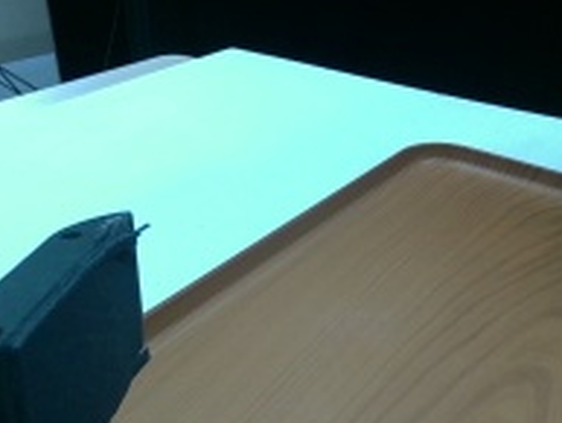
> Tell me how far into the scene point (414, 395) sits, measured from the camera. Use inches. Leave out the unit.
10
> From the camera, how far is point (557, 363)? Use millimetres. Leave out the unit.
263
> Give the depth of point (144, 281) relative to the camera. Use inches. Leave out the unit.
13
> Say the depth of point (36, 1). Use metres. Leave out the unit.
1.78
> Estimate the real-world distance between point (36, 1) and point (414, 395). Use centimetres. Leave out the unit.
181
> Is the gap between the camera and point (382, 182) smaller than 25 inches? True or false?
True
